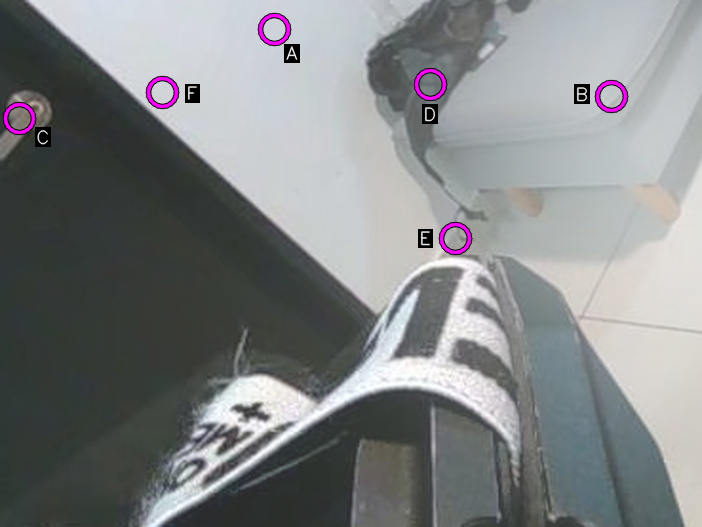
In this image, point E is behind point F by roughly 0.9 feet.
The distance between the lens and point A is 4.1 feet.
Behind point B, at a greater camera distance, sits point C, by 0.7 feet.
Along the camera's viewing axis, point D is 4.0 feet out.
